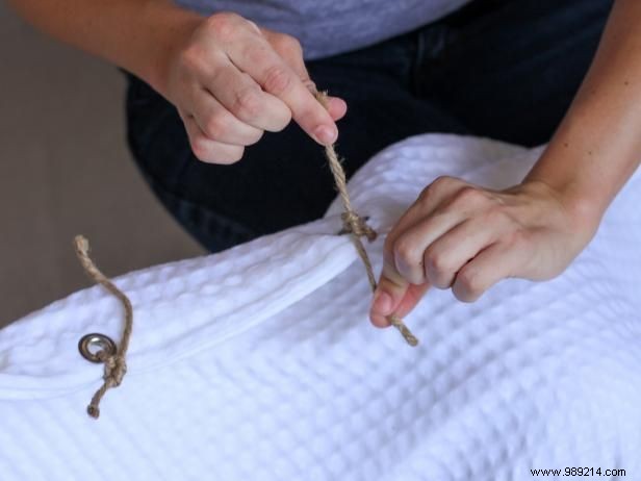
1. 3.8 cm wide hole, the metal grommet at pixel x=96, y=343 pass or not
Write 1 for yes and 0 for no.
1
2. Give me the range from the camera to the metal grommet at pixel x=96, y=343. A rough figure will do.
About 69 cm
